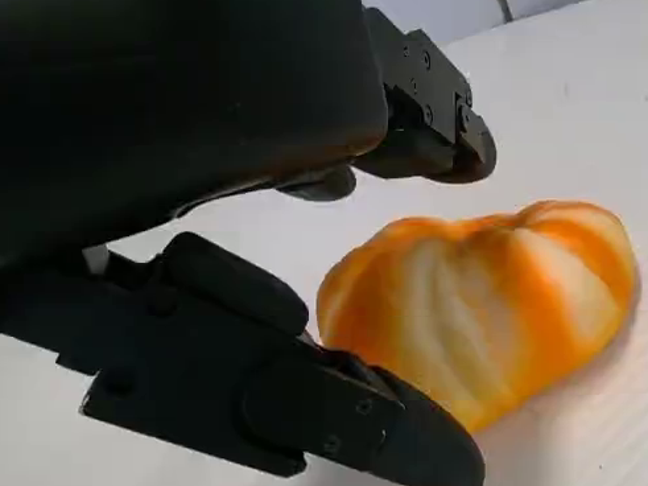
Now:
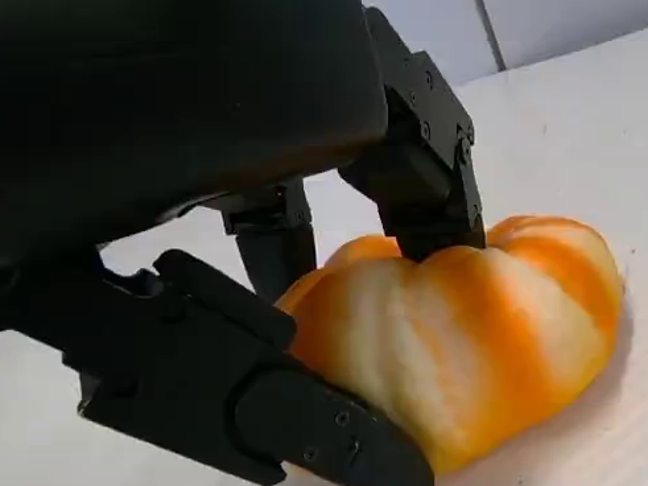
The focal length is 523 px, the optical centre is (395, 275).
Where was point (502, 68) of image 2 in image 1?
[508, 18]
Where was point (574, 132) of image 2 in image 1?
[597, 94]
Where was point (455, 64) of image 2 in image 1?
[459, 14]
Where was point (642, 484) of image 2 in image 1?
out of view
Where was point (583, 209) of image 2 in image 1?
[620, 181]
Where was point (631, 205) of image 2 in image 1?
out of view
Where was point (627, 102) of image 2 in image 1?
out of view
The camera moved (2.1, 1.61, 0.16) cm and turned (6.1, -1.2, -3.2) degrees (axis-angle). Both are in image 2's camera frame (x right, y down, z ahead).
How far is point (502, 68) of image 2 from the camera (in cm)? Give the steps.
Same point in image 1: (508, 18)
Lens distortion: small
Without the rotation = (508, 18) rotated by (-6.1, 1.2, 3.2) degrees = (526, 89)
Parallax in x = 526 - 502 = 24 px
Pixels from centre = 526 - 395 = 131 px
Depth = (focal length × move right - pixels from centre × move ahead) / parallax = (523 × 2.1 - 131 × 0.16) / 24 = (1098.3 - 20.96) / 24 = 1077.34 / 24 = 44.9 cm
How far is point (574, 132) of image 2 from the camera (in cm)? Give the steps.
Same point in image 1: (597, 94)
Lens distortion: small
Without the rotation = (597, 94) rotated by (-6.1, 1.2, 3.2) degrees = (612, 165)
Parallax in x = 612 - 574 = 38 px
Pixels from centre = 612 - 395 = 217 px
Depth = (focal length × move right - pixels from centre × move ahead) / parallax = (523 × 2.1 - 217 × 0.16) / 38 = (1098.3 - 34.72) / 38 = 1063.58 / 38 = 28.0 cm
